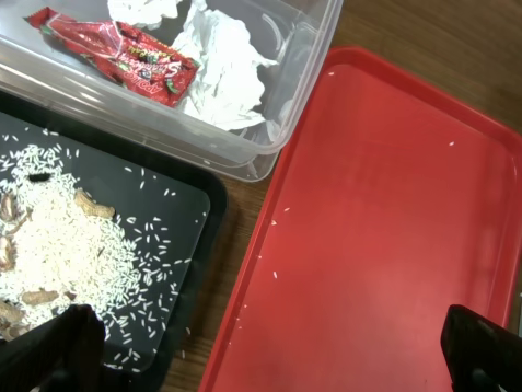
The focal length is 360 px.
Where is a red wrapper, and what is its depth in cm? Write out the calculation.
Position in the image: (132, 58)
Endpoints: (99, 68), (124, 23)
Size in the image = √((124 − 99)² + (68 − 23)²) = 51 px
True size ≈ 4.4 cm
Distance from the camera = focal length × true size ÷ size in the image = 360 × 4.4 ÷ 51 = 31.1 cm
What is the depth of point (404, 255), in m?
0.374
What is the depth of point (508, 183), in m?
0.424
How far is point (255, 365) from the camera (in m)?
0.318
